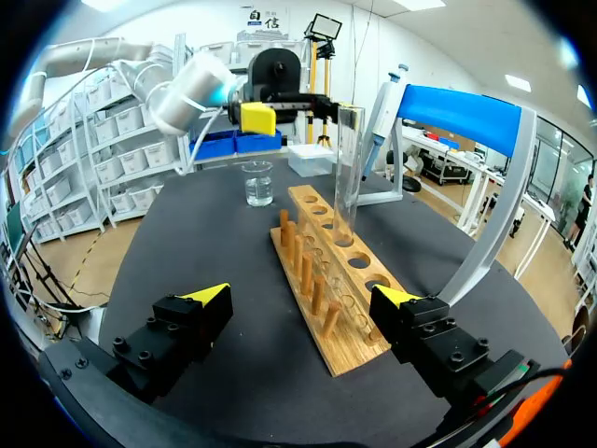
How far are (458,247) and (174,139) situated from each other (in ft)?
7.126

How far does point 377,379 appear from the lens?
0.136 metres

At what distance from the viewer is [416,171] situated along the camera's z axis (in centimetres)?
258.0

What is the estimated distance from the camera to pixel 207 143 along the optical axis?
4.889 ft

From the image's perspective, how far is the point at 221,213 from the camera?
392 millimetres

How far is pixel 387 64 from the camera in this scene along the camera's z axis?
2.033 meters

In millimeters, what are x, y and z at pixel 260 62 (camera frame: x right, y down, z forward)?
(-52, -195, 186)

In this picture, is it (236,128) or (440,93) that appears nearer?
(440,93)

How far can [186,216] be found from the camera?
383 millimetres

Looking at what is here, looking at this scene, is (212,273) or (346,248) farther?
(212,273)

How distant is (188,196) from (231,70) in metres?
1.554

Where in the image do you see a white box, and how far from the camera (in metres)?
(310, 159), 0.532 metres

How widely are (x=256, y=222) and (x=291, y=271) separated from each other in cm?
15.0

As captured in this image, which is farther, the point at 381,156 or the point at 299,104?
the point at 381,156

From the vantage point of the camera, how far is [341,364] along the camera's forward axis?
0.476ft

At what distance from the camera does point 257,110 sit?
0.449ft

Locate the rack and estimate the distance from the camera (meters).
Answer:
(326, 271), 0.251 meters

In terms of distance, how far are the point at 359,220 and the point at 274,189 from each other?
22.5 cm

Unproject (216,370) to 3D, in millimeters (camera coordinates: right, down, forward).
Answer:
(-88, 156, 142)
